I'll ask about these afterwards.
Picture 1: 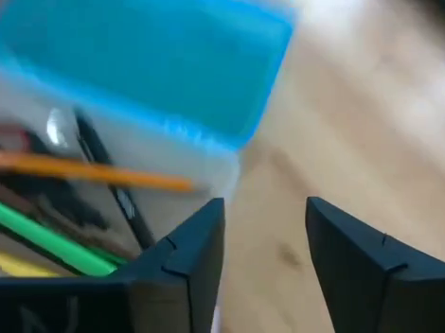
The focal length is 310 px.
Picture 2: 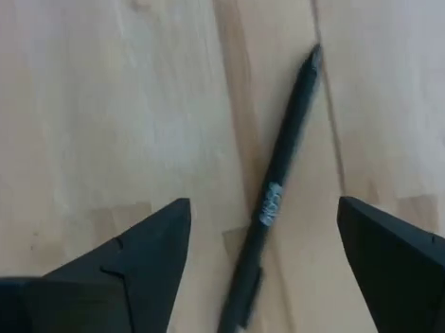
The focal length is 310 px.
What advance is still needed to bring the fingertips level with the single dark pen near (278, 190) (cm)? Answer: 2.7
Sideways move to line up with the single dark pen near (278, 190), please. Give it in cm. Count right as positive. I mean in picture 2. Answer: +0.5
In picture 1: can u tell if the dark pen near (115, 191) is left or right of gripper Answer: left
